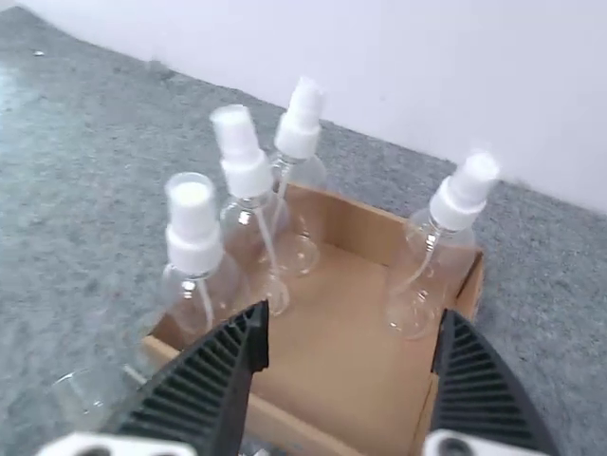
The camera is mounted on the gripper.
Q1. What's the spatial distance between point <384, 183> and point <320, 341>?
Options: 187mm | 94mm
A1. 187mm

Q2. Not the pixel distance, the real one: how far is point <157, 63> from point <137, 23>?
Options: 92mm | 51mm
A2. 51mm

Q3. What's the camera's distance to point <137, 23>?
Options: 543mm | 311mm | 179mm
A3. 543mm

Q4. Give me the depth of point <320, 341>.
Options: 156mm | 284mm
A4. 284mm

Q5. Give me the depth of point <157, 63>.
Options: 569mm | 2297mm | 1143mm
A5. 569mm

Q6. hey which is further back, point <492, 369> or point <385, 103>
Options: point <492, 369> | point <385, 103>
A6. point <385, 103>

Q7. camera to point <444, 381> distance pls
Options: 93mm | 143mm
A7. 93mm

